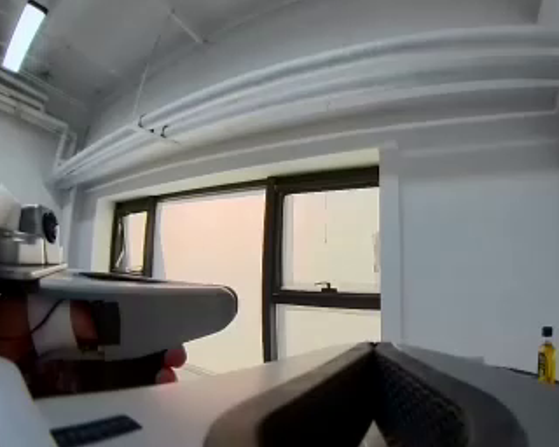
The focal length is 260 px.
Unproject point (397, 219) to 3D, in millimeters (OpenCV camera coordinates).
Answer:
(611, -22, 1297)

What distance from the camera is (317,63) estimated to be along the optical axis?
1127mm

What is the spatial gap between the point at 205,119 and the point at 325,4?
1.320 m

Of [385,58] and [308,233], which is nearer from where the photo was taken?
[385,58]

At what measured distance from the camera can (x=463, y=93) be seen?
3.568 ft

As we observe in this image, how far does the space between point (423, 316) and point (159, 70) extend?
11.977 ft

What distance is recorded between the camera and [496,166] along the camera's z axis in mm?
1029

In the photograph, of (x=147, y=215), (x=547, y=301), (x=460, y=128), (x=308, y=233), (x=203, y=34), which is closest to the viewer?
(x=547, y=301)

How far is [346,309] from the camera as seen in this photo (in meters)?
1.720

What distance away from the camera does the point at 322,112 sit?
5.194 feet

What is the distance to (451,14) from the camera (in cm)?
119.7

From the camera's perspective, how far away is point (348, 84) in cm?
124.0

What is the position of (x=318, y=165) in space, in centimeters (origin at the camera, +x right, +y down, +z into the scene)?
(25.6, -40.3, 180.0)

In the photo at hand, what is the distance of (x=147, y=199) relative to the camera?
10.747ft

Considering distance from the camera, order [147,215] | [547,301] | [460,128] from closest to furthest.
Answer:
1. [547,301]
2. [460,128]
3. [147,215]

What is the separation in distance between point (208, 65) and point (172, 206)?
59.29 inches

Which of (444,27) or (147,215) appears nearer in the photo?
(444,27)

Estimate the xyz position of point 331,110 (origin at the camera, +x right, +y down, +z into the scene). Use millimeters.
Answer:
(283, -693, 1538)

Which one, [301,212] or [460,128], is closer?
[460,128]

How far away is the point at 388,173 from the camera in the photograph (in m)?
1.359

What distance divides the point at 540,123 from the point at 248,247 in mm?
2268

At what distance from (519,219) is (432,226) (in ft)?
1.526

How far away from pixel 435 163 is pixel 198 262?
227.9 cm
